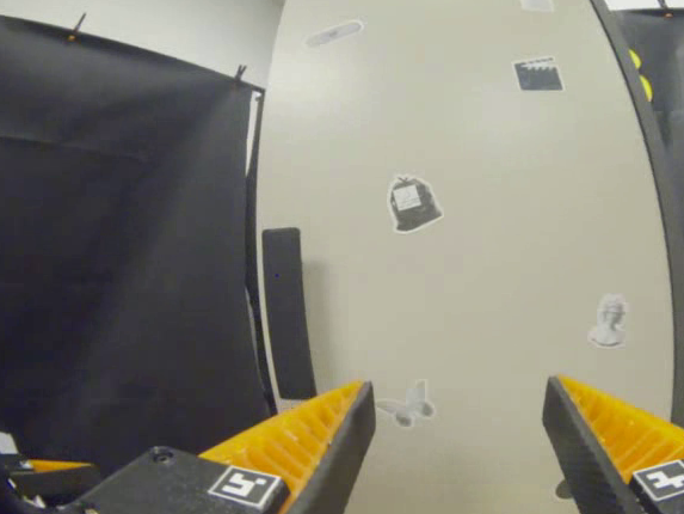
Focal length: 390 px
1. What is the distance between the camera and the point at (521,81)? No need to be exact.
28 cm
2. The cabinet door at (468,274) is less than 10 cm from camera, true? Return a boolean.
false
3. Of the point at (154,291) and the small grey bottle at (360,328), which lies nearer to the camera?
not in view
